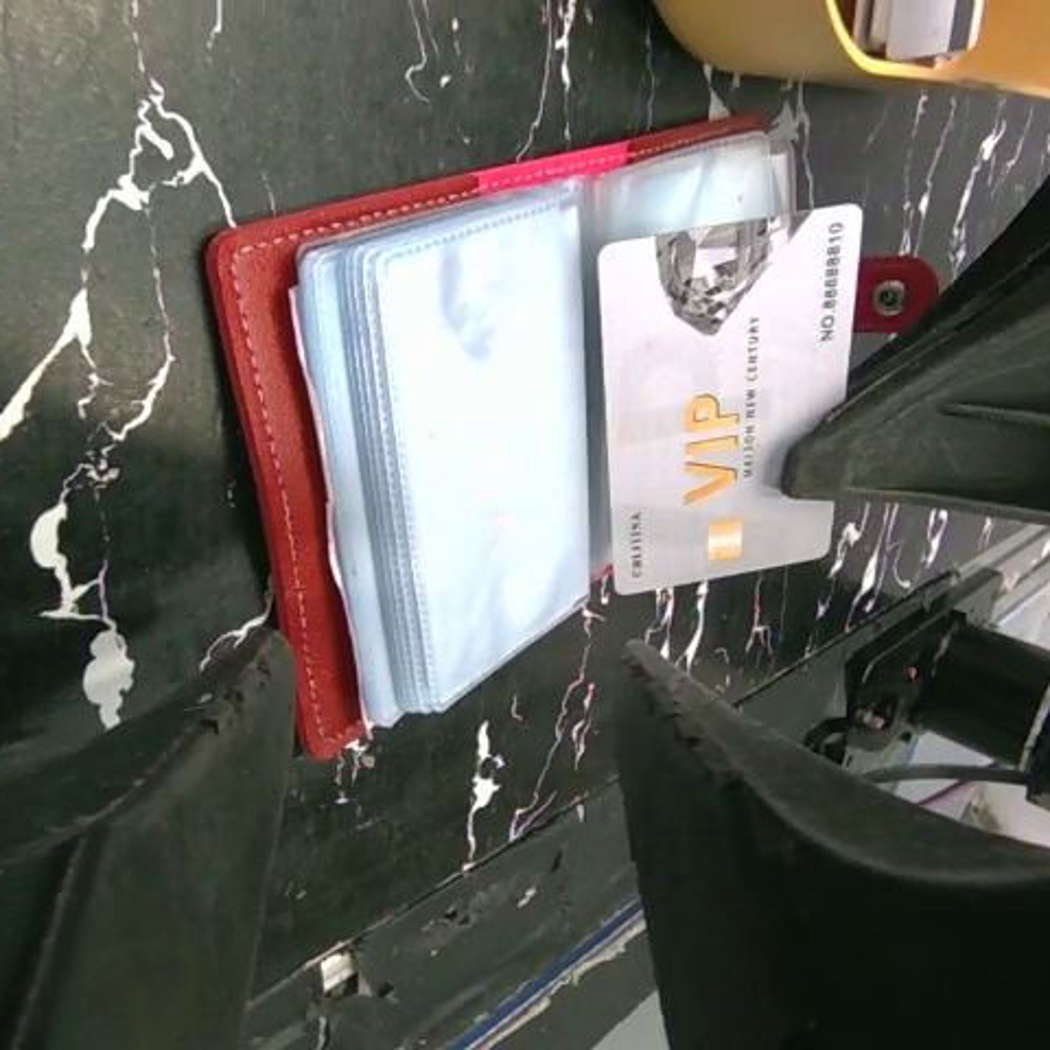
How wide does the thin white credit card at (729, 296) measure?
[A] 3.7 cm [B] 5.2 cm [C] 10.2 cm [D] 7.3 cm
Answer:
B
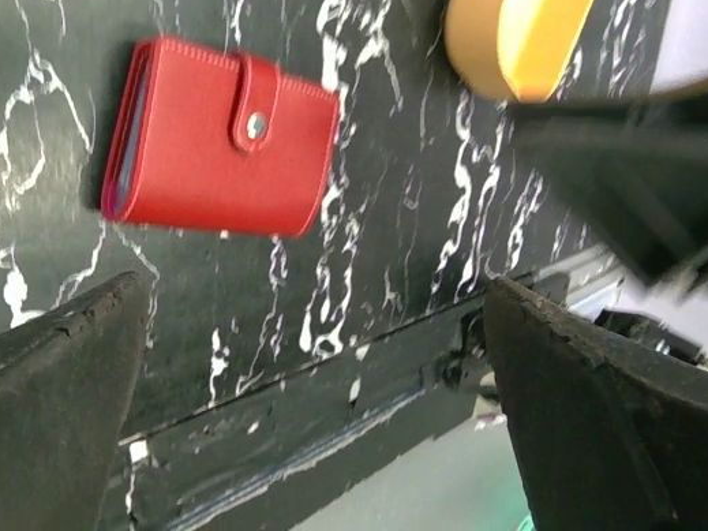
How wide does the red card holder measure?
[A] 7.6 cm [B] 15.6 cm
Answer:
A
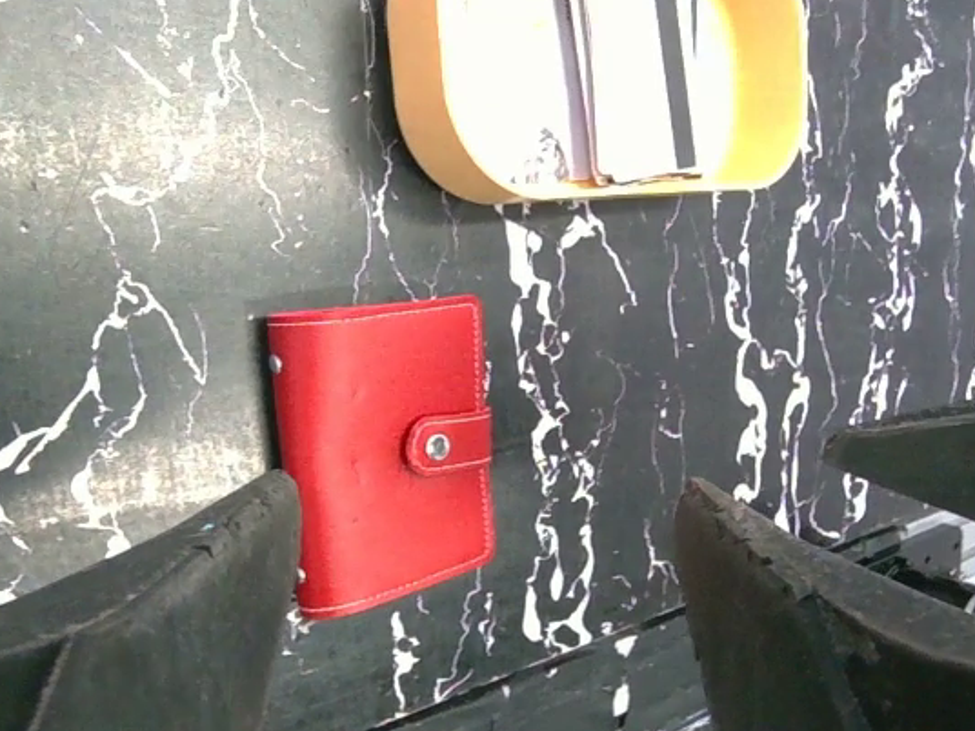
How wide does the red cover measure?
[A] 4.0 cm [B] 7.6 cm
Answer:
B
